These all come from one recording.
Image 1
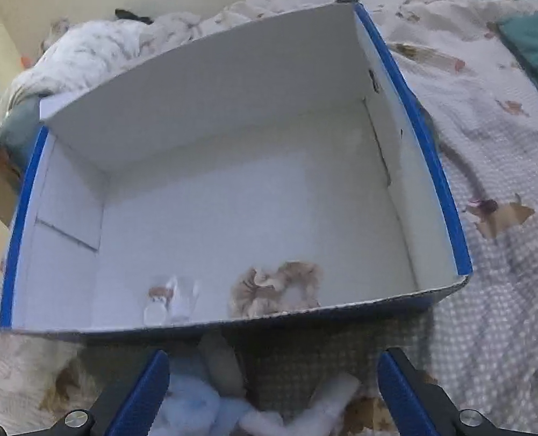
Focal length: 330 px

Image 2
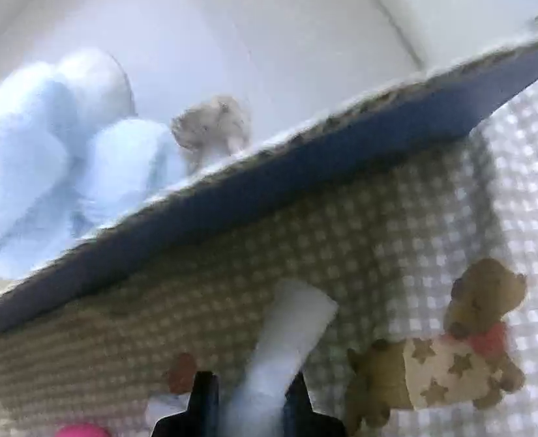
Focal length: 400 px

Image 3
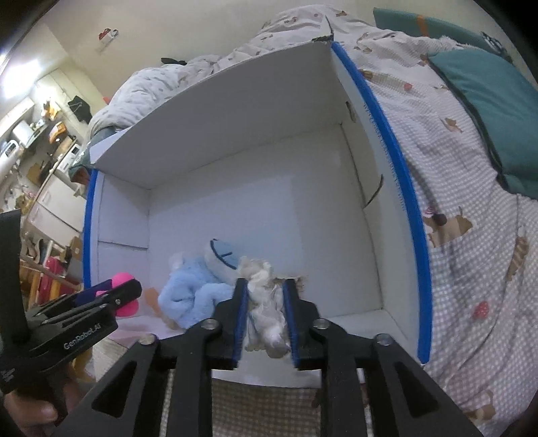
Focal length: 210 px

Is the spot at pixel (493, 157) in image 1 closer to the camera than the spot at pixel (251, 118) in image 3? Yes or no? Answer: No
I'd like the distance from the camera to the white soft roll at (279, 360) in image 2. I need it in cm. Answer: Approximately 11 cm
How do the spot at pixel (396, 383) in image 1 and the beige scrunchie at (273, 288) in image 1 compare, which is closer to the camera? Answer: The spot at pixel (396, 383) in image 1
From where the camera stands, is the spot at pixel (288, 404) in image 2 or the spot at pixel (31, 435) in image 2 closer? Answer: The spot at pixel (288, 404) in image 2
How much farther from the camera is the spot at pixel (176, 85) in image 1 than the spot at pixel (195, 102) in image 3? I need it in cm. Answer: 13 cm
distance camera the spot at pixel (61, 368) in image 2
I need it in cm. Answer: Approximately 19 cm
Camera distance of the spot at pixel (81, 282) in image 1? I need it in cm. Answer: Approximately 31 cm
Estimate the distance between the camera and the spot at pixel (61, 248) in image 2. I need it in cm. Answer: Approximately 11 cm
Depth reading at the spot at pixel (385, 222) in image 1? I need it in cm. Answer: Approximately 26 cm
